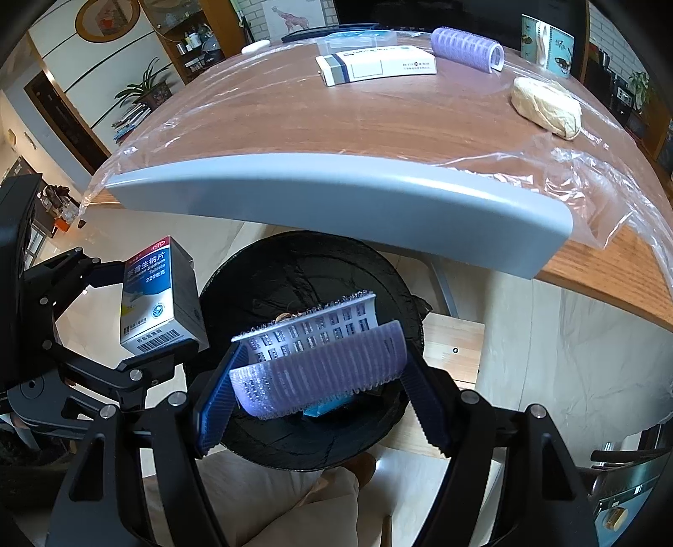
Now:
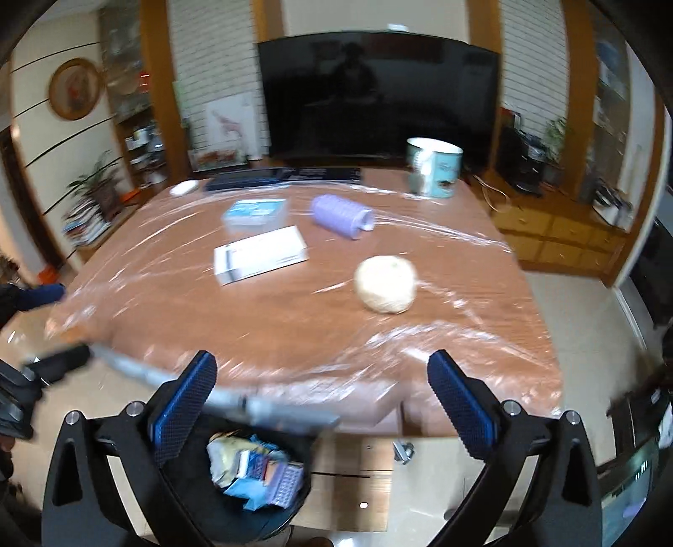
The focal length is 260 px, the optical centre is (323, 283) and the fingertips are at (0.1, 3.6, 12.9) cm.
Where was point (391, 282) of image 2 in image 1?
[562, 99]
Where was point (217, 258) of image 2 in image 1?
[321, 61]
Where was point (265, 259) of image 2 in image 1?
[385, 60]
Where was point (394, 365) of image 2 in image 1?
[589, 186]
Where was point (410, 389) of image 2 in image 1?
[600, 219]
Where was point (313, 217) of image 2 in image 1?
[431, 49]
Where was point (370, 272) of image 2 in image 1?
[531, 84]
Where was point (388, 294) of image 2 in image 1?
[560, 107]
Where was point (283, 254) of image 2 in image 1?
[408, 59]
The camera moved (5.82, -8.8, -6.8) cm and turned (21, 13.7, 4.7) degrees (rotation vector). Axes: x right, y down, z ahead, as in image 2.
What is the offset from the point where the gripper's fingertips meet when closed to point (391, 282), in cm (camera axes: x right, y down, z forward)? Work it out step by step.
Same point in image 1: (562, 99)
Lens distortion: too large to triangulate
Estimated depth ≈ 21.6 cm
Right of the camera ≈ 5.8 cm
Down from the camera ≈ 0.0 cm
From the fingertips = (right, down, depth) − fingertips = (5.8, 0.0, 21.6) − (0.1, 3.6, 12.9) = (5.7, -3.6, 8.7) cm
Between the fingers? no
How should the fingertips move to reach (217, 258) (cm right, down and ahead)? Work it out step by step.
Same point in image 1: (321, 61)
Lens distortion: too large to triangulate
Estimated depth ≈ 27.9 cm
Right of the camera ≈ -12.2 cm
Down from the camera ≈ -2.8 cm
From the fingertips = (right, down, depth) − fingertips = (-12.2, -2.8, 27.9) − (0.1, 3.6, 12.9) = (-12.3, -6.4, 15.0) cm
Between the fingers? no
